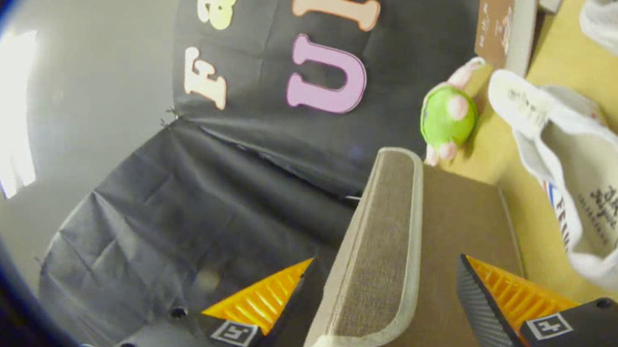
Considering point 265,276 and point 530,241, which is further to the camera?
point 265,276

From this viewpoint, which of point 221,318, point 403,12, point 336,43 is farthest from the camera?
point 336,43

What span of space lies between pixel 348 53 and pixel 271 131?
1.762 ft

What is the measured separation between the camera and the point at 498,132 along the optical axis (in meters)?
0.375

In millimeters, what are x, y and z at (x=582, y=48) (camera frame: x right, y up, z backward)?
(332, 187, -179)

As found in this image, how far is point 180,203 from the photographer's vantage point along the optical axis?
1025mm

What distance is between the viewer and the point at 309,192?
1181mm

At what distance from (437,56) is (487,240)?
762 mm

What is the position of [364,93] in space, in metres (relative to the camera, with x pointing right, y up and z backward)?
(0.187, 0.330, -0.929)

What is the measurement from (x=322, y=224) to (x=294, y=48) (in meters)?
0.784

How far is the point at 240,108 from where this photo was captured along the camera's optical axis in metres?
1.236

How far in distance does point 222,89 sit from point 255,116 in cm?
23.5

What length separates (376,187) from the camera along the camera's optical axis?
0.808ft

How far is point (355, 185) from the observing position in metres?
1.174

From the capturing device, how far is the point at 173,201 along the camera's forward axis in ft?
3.370

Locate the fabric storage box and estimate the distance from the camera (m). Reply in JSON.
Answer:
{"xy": [472, 221], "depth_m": 0.226}

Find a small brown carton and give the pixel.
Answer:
(506, 23)

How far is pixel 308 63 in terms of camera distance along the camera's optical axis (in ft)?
3.126

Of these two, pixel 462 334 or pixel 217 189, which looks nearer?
pixel 462 334
